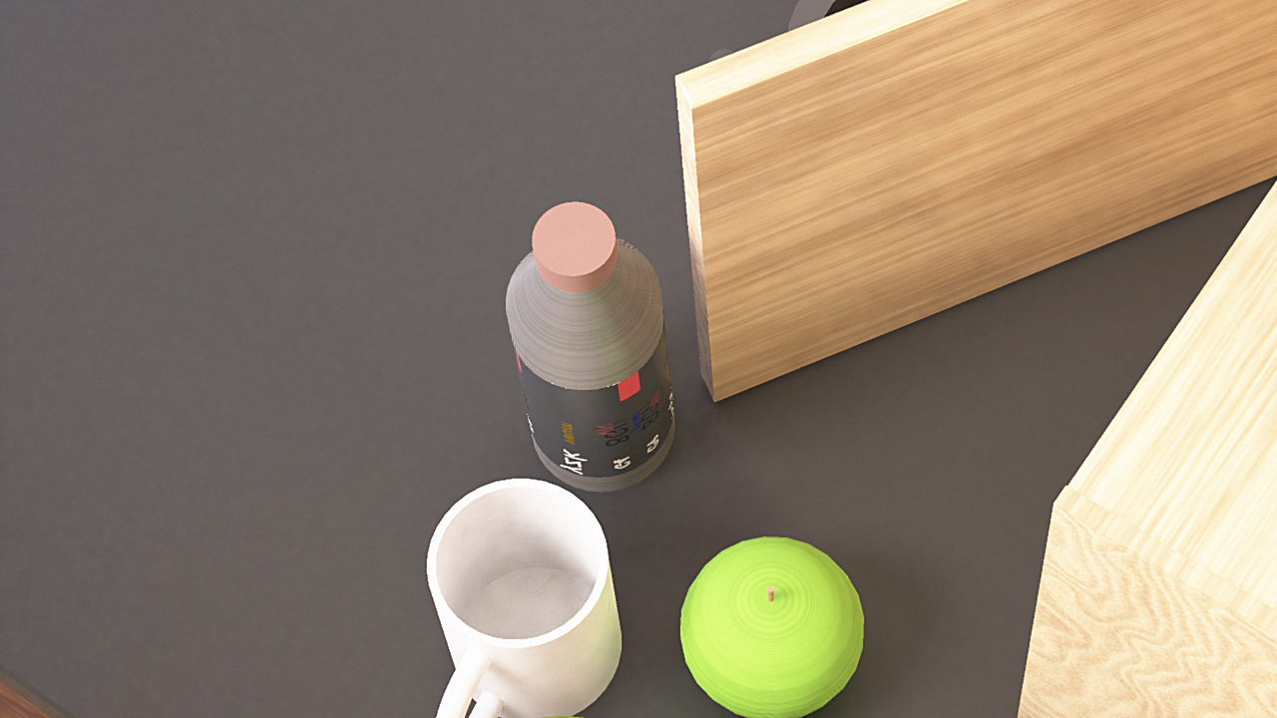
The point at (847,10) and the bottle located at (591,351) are 168 mm apart.
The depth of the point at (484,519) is 1191 mm.
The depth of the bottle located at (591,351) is 1154 mm.
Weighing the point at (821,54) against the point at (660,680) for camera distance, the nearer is the point at (821,54).
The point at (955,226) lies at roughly 1222 mm from the camera.
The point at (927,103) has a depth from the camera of 1123 mm.
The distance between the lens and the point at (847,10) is 1070 mm.
